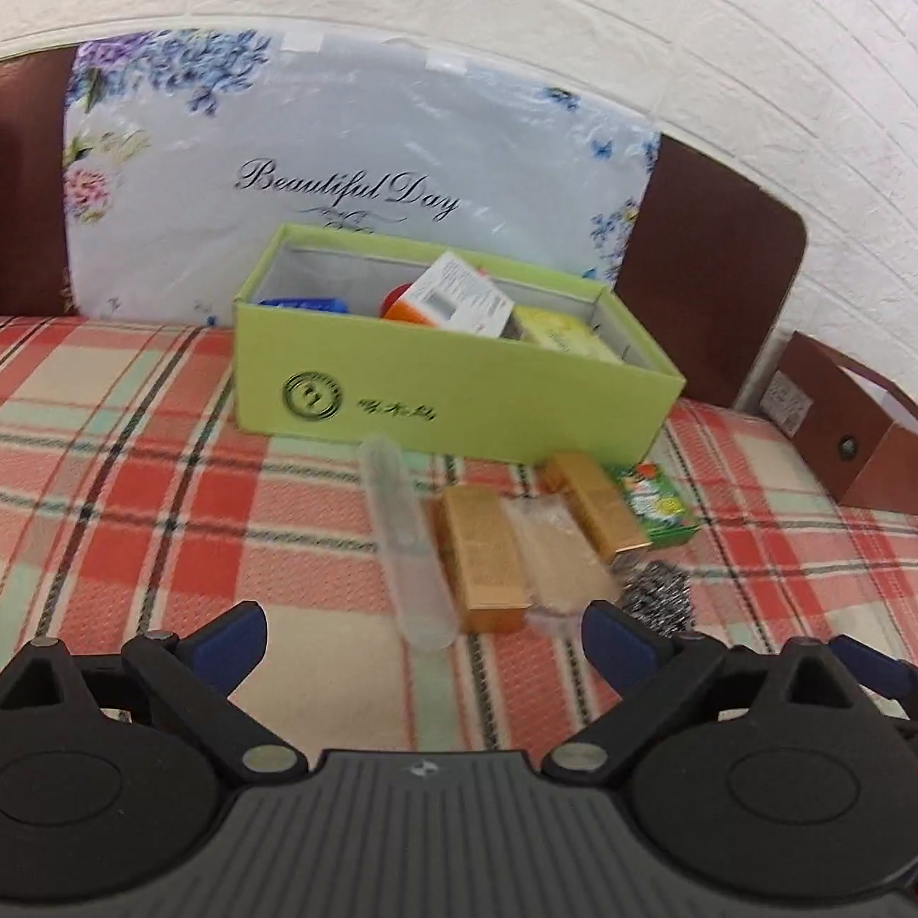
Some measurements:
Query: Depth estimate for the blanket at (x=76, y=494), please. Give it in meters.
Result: 0.249 m
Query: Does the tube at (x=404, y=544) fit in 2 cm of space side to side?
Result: nope
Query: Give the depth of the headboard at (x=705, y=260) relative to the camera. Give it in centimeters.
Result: 41.7 cm
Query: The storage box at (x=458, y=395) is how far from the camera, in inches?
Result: 12.2 in
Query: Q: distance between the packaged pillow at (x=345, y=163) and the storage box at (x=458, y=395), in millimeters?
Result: 211 mm
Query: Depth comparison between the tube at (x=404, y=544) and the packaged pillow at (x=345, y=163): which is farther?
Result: the packaged pillow
